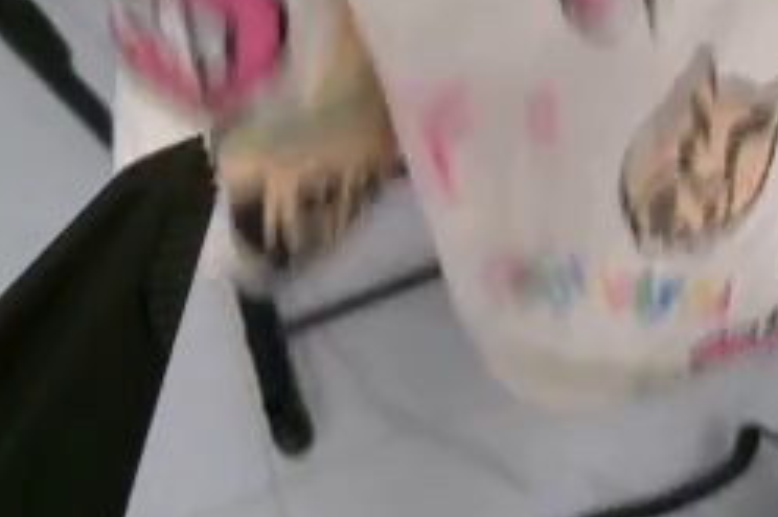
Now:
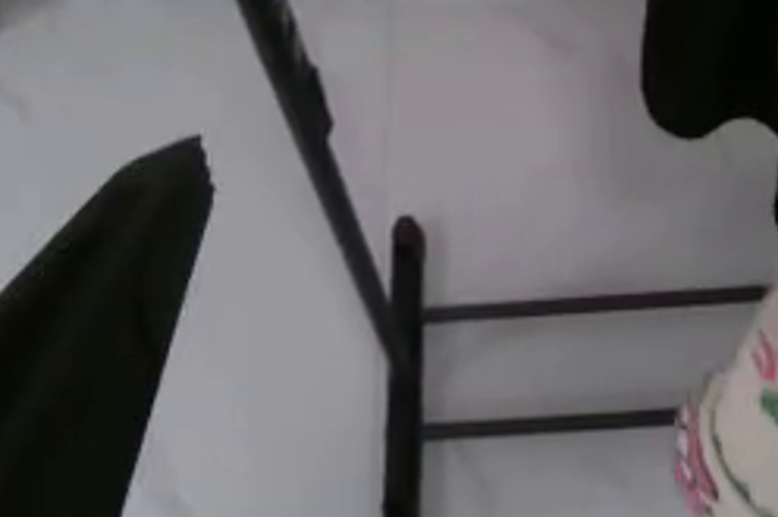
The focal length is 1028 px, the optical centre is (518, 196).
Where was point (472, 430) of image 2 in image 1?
[325, 316]
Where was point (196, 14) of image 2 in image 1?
out of view
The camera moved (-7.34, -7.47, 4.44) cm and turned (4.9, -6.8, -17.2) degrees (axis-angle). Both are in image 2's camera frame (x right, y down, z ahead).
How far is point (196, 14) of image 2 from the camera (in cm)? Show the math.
In image 1: out of view, so can't triangulate
Depth by eye: about 150.3 cm
